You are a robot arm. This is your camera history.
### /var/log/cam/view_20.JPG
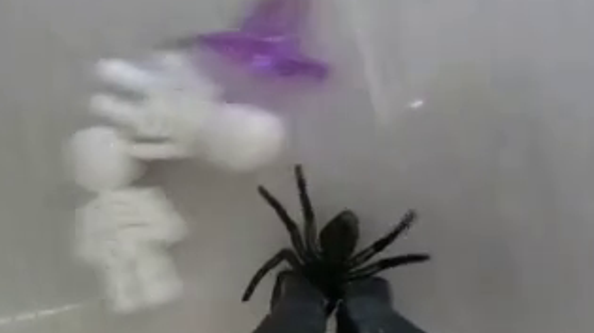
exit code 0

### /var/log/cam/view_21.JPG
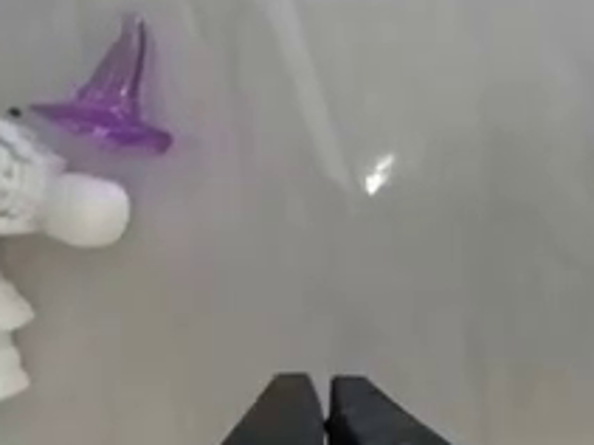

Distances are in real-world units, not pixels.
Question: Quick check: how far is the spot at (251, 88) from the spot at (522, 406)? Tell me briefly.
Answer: I get 6.5 cm.

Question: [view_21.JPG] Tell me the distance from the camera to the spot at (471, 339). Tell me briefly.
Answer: Close to 14.2 cm.

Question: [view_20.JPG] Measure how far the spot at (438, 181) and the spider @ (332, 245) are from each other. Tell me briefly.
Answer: Looks like 2.1 cm.

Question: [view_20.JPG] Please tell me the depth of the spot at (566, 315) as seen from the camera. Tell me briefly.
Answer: Looks like 9.8 cm.

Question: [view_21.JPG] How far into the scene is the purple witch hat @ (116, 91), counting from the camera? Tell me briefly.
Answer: 15.2 cm, roughly.

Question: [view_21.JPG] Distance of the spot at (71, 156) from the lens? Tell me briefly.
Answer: 15.3 cm, roughly.

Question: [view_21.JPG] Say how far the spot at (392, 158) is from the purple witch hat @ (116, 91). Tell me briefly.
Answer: I get 4.6 cm.

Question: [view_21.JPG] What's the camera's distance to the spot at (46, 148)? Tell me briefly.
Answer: The spot at (46, 148) sits about 15.4 cm away.

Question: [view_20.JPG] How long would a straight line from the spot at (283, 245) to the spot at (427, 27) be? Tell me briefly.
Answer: About 4.5 cm, straight-line.

